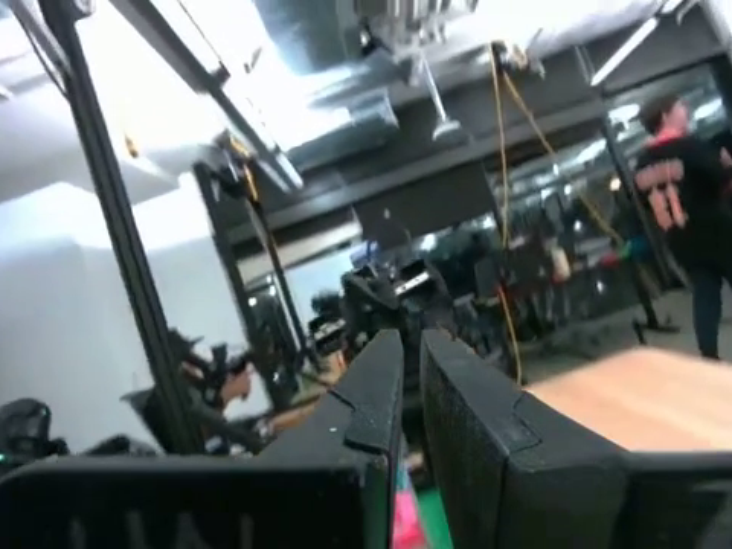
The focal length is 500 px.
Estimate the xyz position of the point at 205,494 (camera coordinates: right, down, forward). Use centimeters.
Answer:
(-1.1, 1.5, 3.5)

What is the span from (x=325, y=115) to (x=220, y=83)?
109.1 cm

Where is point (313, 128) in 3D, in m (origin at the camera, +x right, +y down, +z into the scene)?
(-0.397, -1.102, 3.764)

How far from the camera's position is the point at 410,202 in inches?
162.15

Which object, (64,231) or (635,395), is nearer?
(635,395)

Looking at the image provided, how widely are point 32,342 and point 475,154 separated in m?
3.417

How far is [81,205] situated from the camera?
3091 mm

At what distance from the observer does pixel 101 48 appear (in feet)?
7.704

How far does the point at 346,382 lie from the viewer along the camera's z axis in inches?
3.15

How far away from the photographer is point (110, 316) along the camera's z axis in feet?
9.862

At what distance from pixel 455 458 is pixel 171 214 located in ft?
12.751

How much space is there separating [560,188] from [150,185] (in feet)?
10.319

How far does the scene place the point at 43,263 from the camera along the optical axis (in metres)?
3.041

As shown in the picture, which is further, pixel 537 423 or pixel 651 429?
pixel 651 429

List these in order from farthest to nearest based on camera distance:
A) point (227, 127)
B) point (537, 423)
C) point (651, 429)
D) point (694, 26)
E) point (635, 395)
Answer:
point (694, 26) > point (227, 127) > point (635, 395) > point (651, 429) > point (537, 423)

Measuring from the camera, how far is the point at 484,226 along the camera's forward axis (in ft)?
13.355

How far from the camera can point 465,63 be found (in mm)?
3768

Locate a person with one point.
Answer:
(688,199)
